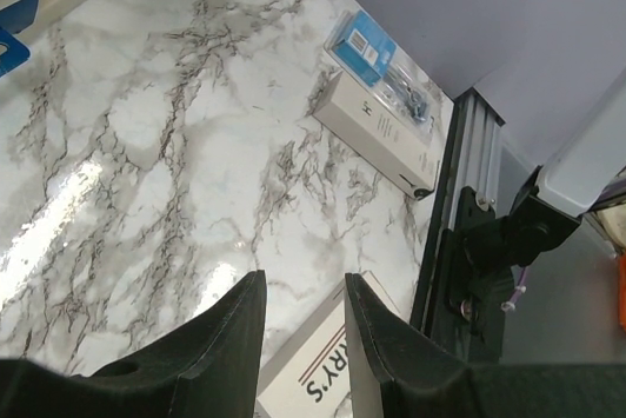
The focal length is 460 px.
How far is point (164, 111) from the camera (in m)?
0.393
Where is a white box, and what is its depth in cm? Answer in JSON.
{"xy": [348, 110], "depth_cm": 49.8}
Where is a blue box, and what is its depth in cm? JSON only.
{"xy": [364, 47], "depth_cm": 58.0}
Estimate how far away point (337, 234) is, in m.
0.474
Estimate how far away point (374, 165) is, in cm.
54.3
